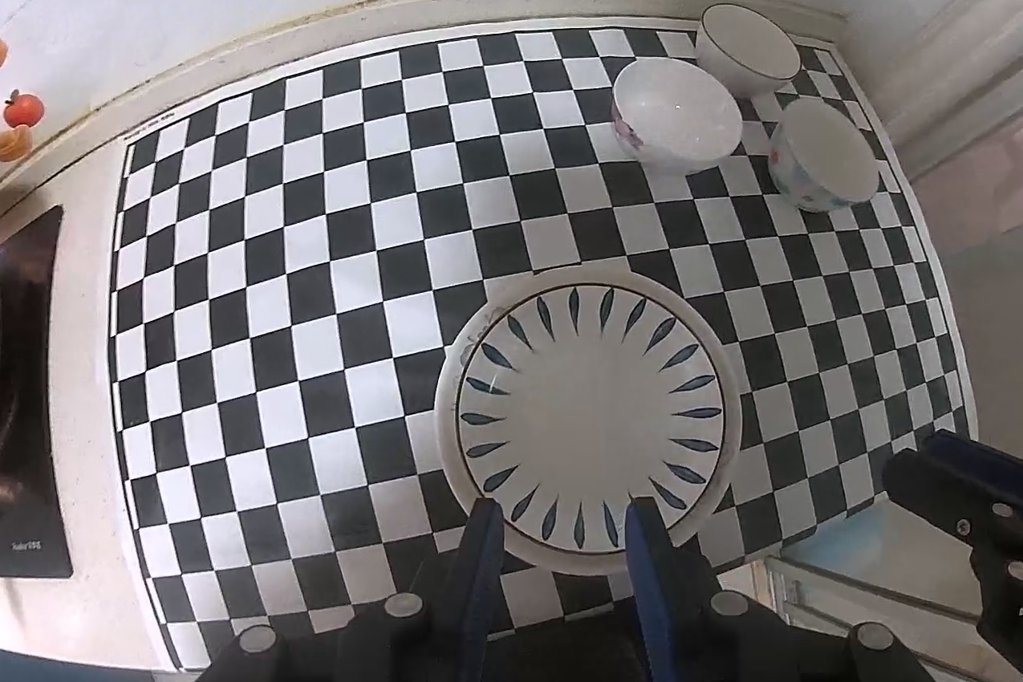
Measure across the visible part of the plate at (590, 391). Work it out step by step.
True span ≈ 19.8 cm
Edges: (449, 482), (723, 355)
Span in the image = √((723 − 449)² + (482 − 355)²) = 302 px
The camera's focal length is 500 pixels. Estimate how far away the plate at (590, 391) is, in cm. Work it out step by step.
Distance from the camera = focal length × true span ÷ span in the image = 500 × 19.8 ÷ 302 = 32.8 cm
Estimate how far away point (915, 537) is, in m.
0.68
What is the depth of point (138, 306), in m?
0.32
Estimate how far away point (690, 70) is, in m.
0.36
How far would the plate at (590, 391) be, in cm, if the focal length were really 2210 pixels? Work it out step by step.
Distance from the camera = focal length × true span ÷ span in the image = 2210 × 19.8 ÷ 302 = 144.9 cm
